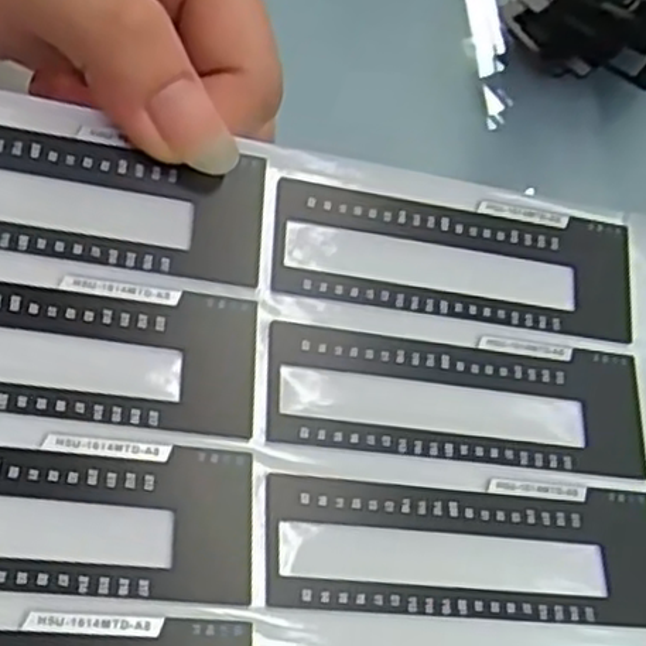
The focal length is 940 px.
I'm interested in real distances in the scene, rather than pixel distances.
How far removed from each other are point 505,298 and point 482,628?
0.239ft

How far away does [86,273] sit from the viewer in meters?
0.183

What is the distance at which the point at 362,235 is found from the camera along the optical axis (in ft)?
0.674

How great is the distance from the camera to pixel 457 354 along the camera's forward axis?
206 mm

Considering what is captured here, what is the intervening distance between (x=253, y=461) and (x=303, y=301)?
0.037 m

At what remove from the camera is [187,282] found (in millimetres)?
190

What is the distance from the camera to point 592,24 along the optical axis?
0.289m

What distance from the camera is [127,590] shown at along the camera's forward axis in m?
0.163

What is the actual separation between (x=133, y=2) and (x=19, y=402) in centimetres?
8.0

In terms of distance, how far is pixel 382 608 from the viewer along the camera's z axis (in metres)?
0.177

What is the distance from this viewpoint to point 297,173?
20.3cm

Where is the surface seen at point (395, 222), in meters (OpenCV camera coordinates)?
(0.016, -0.022, 0.210)

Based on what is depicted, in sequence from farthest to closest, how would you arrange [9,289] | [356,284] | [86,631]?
[356,284], [9,289], [86,631]

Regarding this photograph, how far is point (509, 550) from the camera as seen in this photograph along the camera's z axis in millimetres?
192

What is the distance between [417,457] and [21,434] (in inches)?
3.11

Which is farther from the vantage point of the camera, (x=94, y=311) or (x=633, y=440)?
(x=633, y=440)

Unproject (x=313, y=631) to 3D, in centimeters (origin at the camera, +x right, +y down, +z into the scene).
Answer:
(-0.2, 5.7, 17.0)

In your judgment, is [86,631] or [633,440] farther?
[633,440]

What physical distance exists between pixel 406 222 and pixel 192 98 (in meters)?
0.054

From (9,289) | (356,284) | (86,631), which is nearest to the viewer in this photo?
(86,631)

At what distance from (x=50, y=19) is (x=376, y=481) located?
112mm

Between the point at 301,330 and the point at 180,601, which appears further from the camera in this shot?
the point at 301,330

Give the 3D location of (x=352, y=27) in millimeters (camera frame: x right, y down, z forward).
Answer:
(16, -163, 532)
